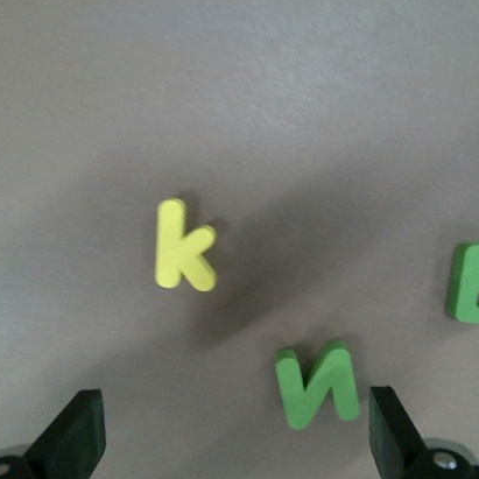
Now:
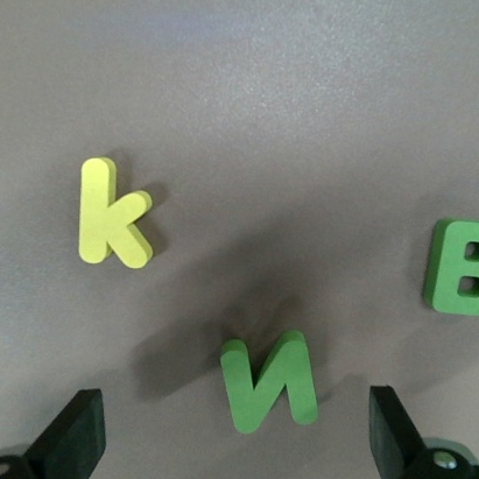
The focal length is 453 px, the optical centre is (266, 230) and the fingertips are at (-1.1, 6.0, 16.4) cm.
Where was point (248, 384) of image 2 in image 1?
[299, 387]
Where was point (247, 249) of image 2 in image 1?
[296, 272]
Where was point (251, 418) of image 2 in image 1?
[302, 416]
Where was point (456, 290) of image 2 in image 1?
[475, 303]
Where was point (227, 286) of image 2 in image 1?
[280, 303]
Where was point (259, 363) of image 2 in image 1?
[308, 368]
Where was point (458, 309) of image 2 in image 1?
[477, 319]
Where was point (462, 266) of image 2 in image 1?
out of view
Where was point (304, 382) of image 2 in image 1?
[347, 384]
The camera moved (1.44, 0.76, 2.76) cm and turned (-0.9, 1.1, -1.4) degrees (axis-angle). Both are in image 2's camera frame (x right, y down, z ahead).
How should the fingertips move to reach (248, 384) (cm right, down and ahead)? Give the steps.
Same point in image 1: (299, 387)
Lens distortion: small
With the camera's turn undone = (299, 387) rotated by (0.9, -1.1, 1.4) degrees = (286, 380)
Parallax in x = 286 - 248 = 38 px
Pixels from centre = 286 - 266 = 20 px
Depth = (focal length * move right - pixels from centre * move ahead) / parallax = (453 * 1.44 - 20 * 2.76) / 38 = (652.32 - 55.2) / 38 = 597.12 / 38 = 15.7 cm
Right of the camera = (x - centre x) * depth / focal length = (248 - 266) * 15.7 / 453 = -0.6 cm
Down from the camera = (y - centre y) * depth / focal length = (384 - 230) * 15.7 / 453 = 5.3 cm
Offset = (right, down, depth) - fingertips = (-0.6, 5.3, 15.7) - (-1.1, 6.0, 16.4) = (0.5, -0.7, -0.7) cm
Would closing now pinch that exact spot? yes
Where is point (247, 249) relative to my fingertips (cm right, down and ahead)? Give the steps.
Same point in image 1: (296, 272)
Lens distortion: small
With the camera's turn undone = (296, 272) rotated by (0.9, -1.1, 1.4) degrees = (286, 265)
Parallax in x = 286 - 247 = 39 px
Pixels from centre = 286 - 266 = 20 px
Depth = (focal length * move right - pixels from centre * move ahead) / parallax = (453 * 1.44 - 20 * 2.76) / 39 = (652.32 - 55.2) / 39 = 597.12 / 39 = 15.3 cm
Right of the camera = (x - centre x) * depth / focal length = (247 - 266) * 15.3 / 453 = -0.6 cm
Down from the camera = (y - centre y) * depth / focal length = (249 - 230) * 15.3 / 453 = 0.6 cm
Offset = (right, down, depth) - fingertips = (-0.6, 0.6, 15.3) - (-1.1, 6.0, 16.4) = (0.5, -5.4, -1.1) cm
Would closing now pinch that exact spot? no
